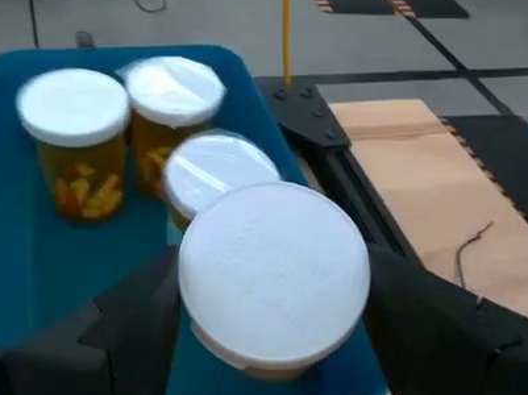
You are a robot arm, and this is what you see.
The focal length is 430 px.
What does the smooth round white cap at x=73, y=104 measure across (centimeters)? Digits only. 4.3
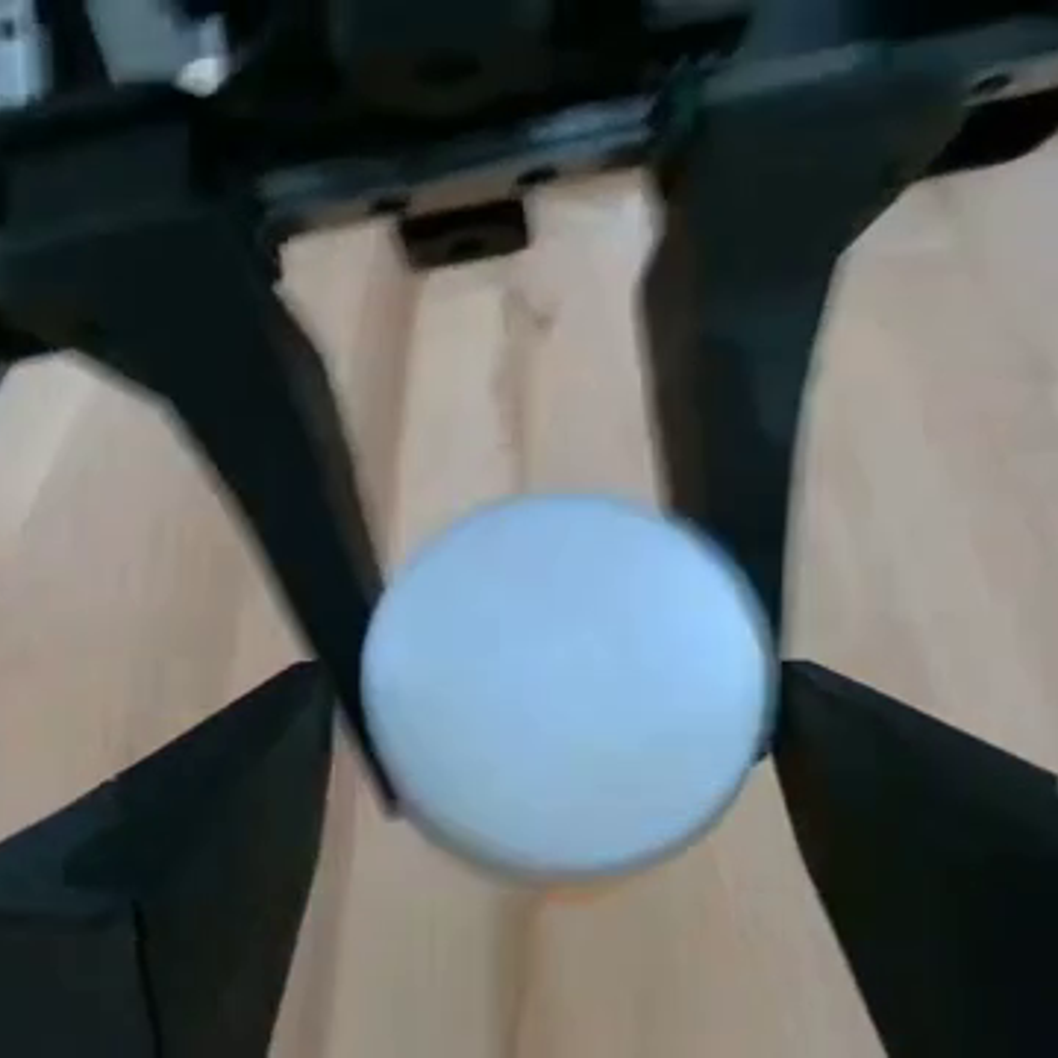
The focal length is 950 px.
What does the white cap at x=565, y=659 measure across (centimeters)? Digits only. 4.5
